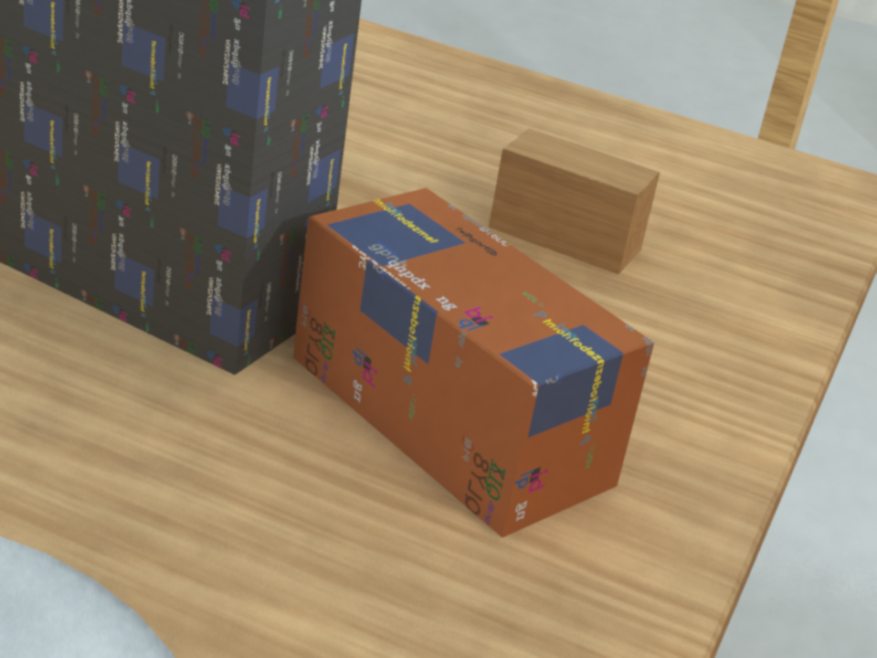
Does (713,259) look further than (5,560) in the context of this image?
Yes

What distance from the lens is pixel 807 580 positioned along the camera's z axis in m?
1.633

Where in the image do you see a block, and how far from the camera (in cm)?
(573,199), 72.7 cm

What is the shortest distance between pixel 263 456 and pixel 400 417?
55mm

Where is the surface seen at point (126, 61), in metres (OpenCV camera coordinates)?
(-0.120, -0.103, 0.574)

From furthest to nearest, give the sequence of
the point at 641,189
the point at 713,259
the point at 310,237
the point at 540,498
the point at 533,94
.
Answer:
1. the point at 533,94
2. the point at 713,259
3. the point at 641,189
4. the point at 310,237
5. the point at 540,498

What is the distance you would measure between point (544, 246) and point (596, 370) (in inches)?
8.67

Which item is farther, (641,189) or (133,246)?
(641,189)

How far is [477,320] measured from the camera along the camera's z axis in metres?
0.544

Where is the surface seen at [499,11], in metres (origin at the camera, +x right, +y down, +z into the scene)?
(0.124, -0.649, 3.043)

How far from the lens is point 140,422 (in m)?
0.578

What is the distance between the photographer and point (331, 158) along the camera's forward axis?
0.613m

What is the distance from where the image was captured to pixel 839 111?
283.7cm

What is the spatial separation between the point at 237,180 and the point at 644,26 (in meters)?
2.632

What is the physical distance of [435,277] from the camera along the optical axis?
566 millimetres

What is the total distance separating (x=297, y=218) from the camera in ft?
1.994

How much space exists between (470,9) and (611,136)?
221.7 cm

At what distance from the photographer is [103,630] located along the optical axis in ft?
1.513
